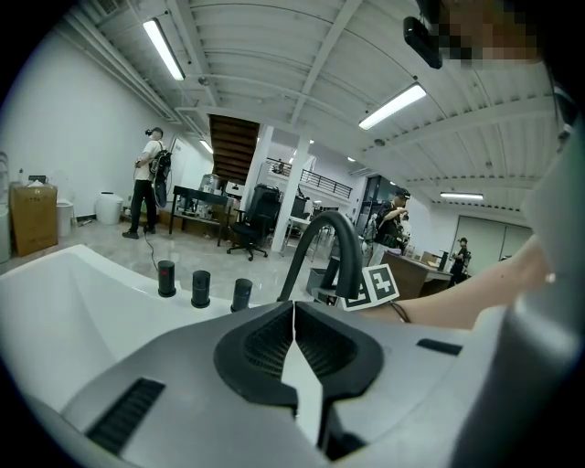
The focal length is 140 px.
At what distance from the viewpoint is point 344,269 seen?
0.133 metres

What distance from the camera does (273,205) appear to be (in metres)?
2.574

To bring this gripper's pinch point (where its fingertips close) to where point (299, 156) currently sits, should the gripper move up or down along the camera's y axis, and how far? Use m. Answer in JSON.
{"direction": "up", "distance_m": 1.694}

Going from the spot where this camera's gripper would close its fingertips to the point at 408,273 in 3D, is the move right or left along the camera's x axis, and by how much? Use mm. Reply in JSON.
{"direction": "right", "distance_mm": 931}

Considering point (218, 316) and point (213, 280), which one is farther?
point (213, 280)

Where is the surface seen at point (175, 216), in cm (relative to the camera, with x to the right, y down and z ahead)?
(-213.3, -32.5, 208.5)

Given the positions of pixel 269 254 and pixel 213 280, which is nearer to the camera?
pixel 213 280

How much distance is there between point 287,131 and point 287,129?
0.055 m

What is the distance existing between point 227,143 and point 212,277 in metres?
3.647

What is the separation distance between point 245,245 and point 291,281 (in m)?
2.261

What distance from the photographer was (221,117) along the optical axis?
2.536 meters

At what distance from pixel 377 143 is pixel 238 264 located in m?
3.089

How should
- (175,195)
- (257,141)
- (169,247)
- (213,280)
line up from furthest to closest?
(257,141), (175,195), (169,247), (213,280)

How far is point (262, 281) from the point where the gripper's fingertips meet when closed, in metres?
1.648

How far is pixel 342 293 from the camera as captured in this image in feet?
0.416

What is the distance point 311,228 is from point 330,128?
11.076 ft

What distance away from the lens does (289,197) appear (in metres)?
2.791

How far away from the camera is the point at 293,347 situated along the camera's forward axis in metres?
0.278

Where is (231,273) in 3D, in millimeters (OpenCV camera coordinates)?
(-741, 489, 1574)

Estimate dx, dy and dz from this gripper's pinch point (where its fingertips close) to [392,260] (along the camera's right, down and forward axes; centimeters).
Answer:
(89.5, 18.4, 96.9)

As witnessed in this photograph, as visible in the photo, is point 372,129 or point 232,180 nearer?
point 372,129

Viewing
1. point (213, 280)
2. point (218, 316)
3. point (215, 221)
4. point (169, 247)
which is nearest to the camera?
point (218, 316)

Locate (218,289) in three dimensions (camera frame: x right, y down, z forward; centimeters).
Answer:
(-73.0, 54.6, 120.9)

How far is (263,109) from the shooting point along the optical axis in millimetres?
2292

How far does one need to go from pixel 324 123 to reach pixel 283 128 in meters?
0.898

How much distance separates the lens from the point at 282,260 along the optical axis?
8.284 feet

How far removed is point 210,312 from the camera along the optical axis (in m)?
0.284
